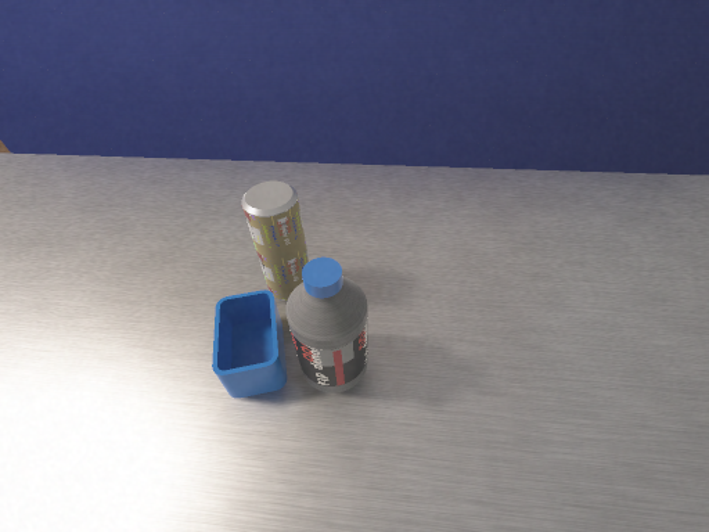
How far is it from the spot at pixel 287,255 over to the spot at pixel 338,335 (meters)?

0.123

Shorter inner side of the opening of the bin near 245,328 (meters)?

0.049

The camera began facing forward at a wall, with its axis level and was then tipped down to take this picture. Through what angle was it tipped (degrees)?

47

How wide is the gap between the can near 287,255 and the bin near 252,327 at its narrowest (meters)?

0.021

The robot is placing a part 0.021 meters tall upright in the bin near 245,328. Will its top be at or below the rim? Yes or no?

yes

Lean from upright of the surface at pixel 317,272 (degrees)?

90

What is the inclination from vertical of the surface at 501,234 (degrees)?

90

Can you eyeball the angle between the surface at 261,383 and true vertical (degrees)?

0

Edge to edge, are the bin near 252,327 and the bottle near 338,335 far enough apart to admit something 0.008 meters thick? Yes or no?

yes

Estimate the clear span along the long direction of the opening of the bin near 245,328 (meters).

0.079

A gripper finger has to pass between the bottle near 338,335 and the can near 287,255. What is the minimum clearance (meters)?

0.056

